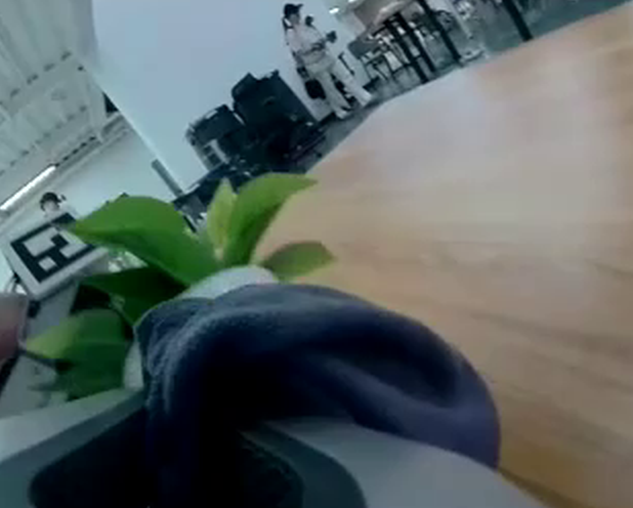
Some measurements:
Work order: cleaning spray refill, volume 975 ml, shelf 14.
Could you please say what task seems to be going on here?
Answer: Wiping a wooden table
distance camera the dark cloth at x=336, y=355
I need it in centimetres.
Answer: 9 cm
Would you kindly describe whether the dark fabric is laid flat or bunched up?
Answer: The dark fabric is bunched up.
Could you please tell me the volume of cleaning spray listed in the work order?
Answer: 975 ml
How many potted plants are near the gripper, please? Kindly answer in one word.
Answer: One
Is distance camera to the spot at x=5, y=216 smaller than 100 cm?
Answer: nope
